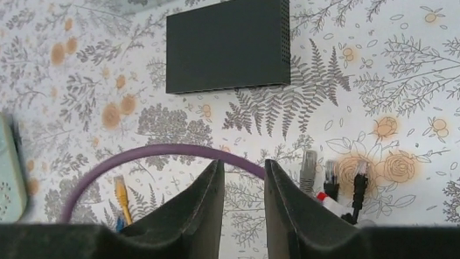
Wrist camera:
the yellow plug horizontal side vs hand	left
the yellow plug ahead of fingertips along the gripper's pointing direction (cm)	15.8
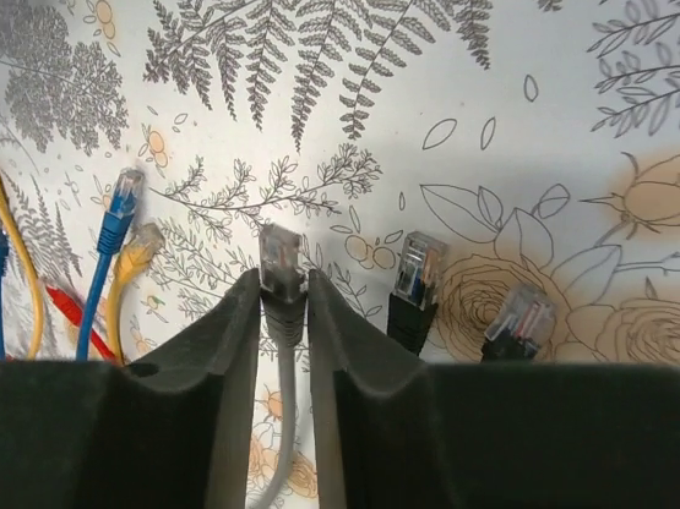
the red plug near (x=65, y=304) horizontal side vs hand	left
the yellow plug near (x=136, y=255) ahead of fingertips along the gripper's pointing direction (cm)	6.3
